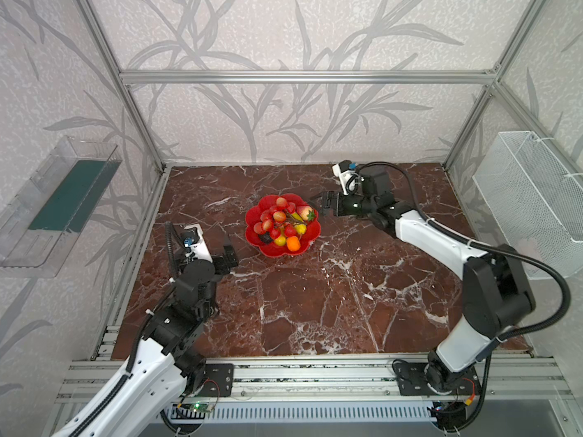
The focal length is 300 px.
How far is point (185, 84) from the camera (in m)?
0.999
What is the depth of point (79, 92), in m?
0.816
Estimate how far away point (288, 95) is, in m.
1.045
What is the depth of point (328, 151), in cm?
121.8
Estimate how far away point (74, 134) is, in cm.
80.0
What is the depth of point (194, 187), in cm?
116.5
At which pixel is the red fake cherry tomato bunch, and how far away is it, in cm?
(275, 221), 95.5 cm
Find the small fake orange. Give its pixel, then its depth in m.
(293, 242), 0.957 m
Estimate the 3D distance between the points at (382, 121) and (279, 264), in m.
0.644
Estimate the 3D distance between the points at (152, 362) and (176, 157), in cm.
89.4
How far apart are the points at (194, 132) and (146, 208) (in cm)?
34.6
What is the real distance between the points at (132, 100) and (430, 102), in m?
1.027
